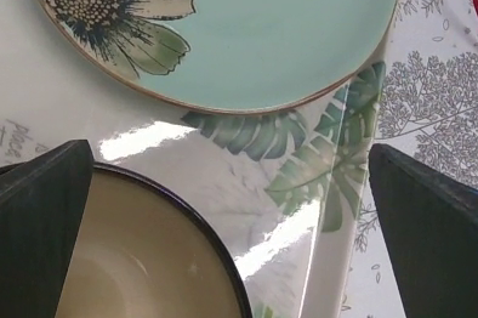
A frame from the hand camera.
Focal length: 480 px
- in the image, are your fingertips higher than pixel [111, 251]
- Yes.
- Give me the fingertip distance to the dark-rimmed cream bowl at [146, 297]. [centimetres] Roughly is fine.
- 9 centimetres from the fingertips.
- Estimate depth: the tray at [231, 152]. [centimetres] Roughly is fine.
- Around 24 centimetres.
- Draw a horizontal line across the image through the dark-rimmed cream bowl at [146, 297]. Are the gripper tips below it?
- No.
